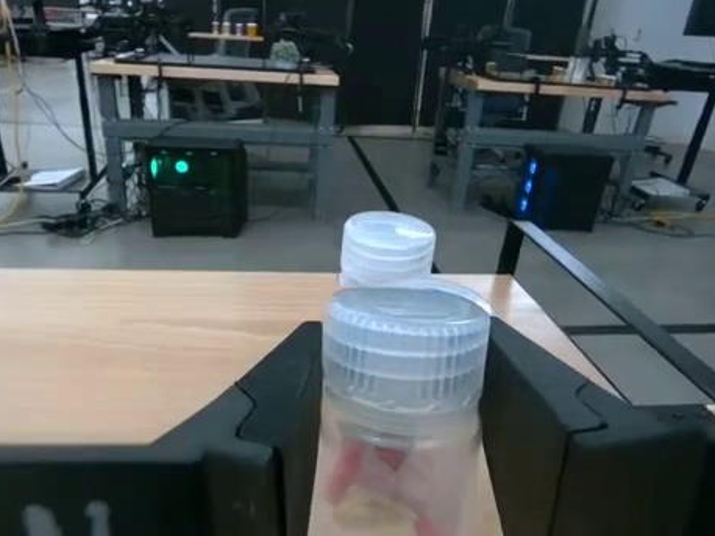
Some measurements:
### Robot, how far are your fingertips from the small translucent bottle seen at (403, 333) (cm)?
2.0

